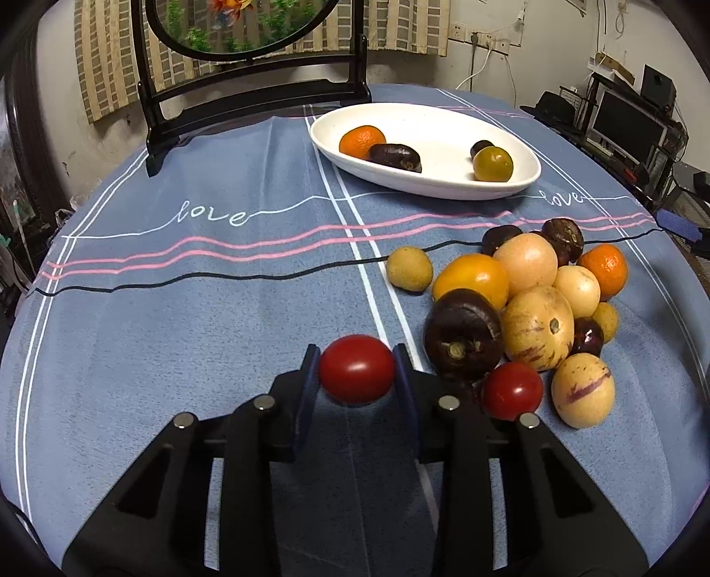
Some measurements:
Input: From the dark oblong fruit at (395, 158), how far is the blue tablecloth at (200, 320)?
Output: 0.172 metres
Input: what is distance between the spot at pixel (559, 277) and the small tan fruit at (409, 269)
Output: 0.099 metres
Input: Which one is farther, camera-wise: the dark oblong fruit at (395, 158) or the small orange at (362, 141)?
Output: The small orange
